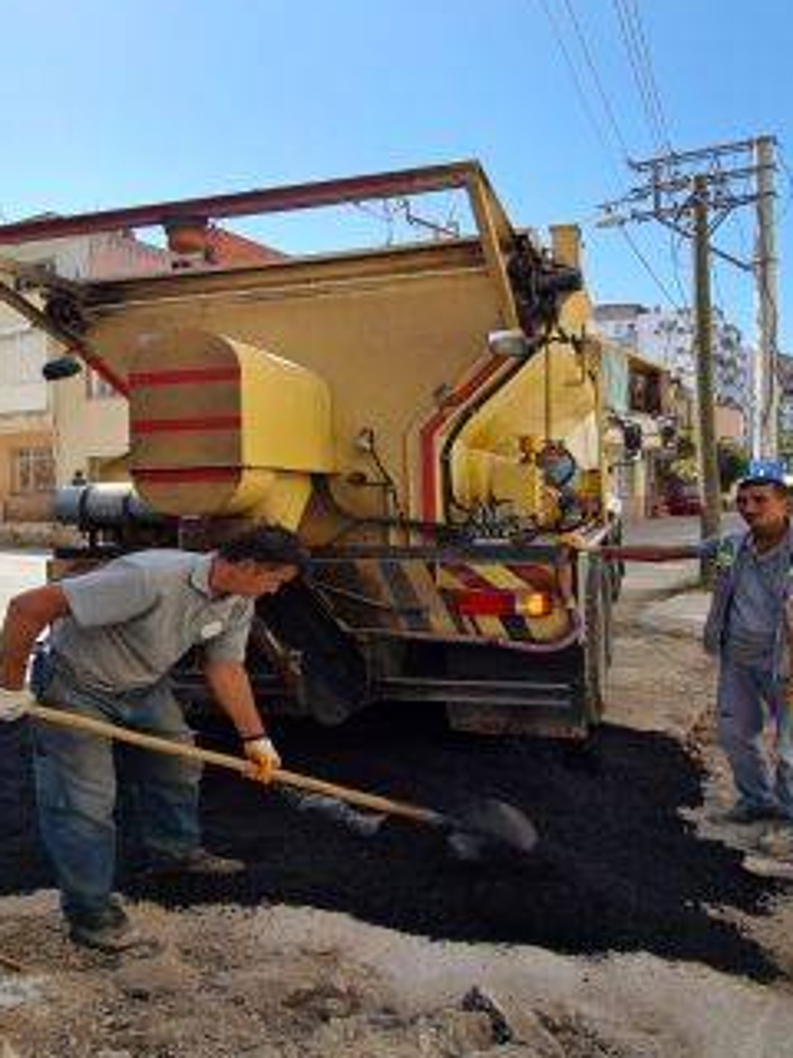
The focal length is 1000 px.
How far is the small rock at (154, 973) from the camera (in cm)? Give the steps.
Edge pixels: (116, 982), (190, 965)
Physical span: about 21.0 cm
Span in pixels = sqrt((190 - 116)^2 + (982 - 965)^2) = 76 px
Distance from the camera = focal length * physical span / span in pixels = 1000 * 21.0 / 76 = 276.3 cm
